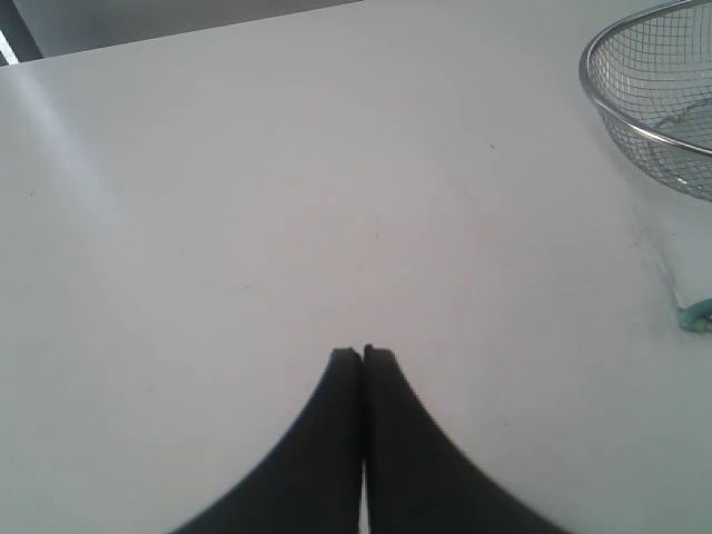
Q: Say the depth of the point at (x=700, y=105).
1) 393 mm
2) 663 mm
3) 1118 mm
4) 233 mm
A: 1
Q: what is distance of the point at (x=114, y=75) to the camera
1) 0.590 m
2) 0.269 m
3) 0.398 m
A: 1
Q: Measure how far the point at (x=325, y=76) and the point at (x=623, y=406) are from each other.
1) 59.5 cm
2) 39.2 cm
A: 2
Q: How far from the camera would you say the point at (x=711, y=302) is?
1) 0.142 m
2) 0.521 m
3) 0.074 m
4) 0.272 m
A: 4
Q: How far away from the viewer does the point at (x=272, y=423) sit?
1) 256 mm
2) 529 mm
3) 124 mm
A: 1
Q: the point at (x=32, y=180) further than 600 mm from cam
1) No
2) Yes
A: 1
